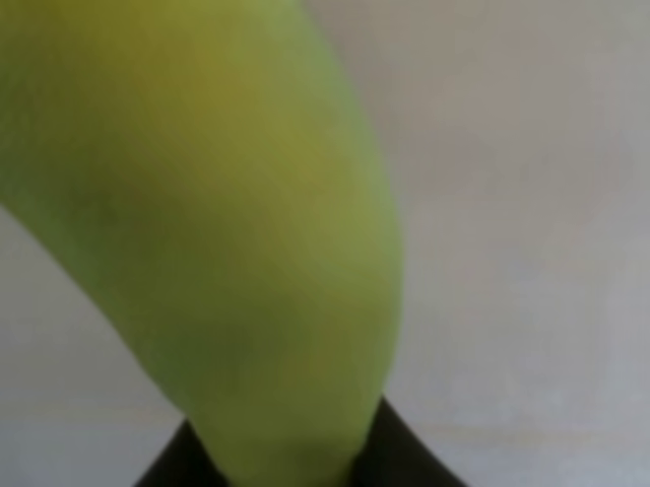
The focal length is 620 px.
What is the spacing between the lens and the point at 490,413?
259 millimetres

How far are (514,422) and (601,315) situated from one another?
5.7 cm

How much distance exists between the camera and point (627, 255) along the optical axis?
0.799ft

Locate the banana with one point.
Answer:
(235, 234)

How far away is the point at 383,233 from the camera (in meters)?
0.23

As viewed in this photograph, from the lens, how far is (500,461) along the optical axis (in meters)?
0.27

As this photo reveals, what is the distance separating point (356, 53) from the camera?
0.720 feet

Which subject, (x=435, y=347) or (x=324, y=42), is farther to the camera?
(x=435, y=347)

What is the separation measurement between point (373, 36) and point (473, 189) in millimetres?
67

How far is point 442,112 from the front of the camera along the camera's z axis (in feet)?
0.74

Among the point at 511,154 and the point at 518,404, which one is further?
the point at 518,404

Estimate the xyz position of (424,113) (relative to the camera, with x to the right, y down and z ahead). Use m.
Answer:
(0.034, -0.052, 0.226)

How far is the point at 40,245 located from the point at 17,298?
26 millimetres

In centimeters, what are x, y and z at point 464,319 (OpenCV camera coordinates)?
(5.3, 2.5, 24.8)

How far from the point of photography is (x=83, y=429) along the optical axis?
0.25 meters

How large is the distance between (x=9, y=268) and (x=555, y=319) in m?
0.21

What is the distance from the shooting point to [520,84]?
0.23m
